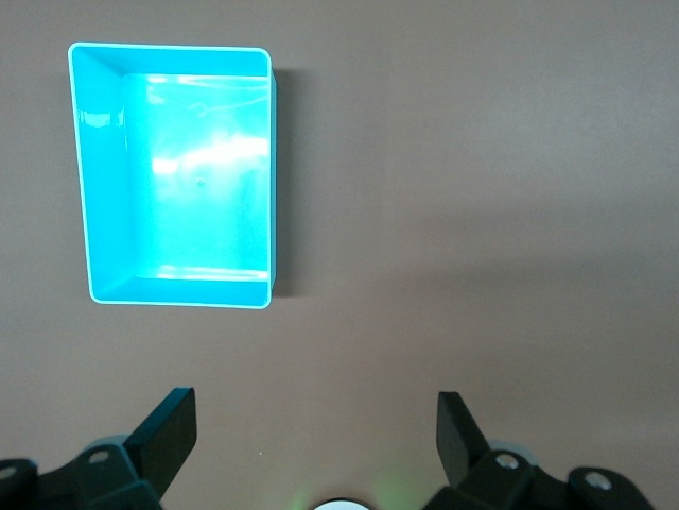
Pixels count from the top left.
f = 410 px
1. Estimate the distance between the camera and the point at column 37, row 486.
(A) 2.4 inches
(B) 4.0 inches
B
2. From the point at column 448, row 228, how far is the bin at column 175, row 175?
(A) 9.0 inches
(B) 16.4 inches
B
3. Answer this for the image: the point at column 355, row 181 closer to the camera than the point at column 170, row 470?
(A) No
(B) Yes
A
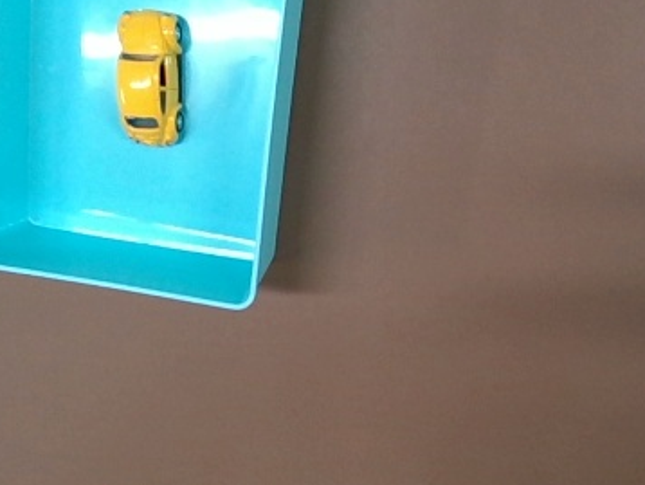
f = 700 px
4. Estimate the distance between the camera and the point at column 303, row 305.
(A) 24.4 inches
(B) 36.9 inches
A
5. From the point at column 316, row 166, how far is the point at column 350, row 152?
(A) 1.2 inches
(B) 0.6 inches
A
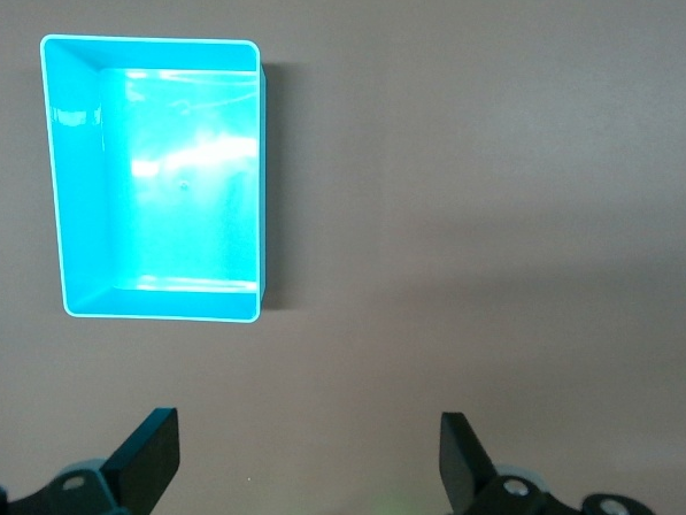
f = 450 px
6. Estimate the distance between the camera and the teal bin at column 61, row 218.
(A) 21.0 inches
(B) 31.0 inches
A
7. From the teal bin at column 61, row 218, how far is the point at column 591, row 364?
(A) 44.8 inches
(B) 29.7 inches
B
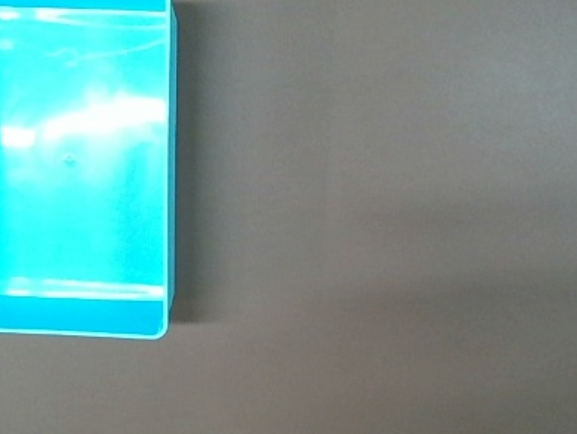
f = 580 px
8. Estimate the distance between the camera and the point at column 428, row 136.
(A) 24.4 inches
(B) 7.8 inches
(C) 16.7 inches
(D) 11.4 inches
A
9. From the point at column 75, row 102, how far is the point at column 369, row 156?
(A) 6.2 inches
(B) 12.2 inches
B
